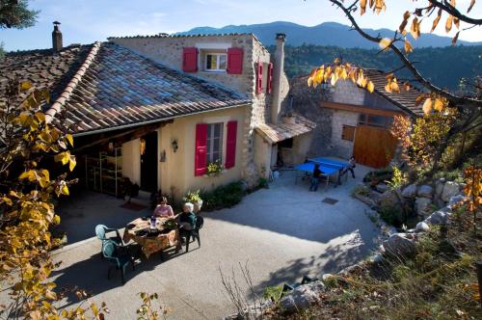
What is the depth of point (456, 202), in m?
7.236
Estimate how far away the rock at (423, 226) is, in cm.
631.6
